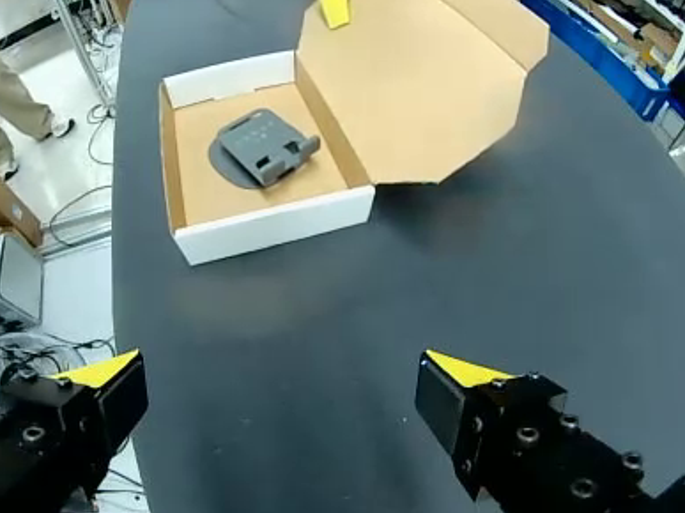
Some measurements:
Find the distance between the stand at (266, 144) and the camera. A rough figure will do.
0.29 metres
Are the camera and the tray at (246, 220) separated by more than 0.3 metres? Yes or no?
no
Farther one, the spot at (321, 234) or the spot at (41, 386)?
the spot at (321, 234)
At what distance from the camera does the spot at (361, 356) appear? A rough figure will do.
0.24 metres
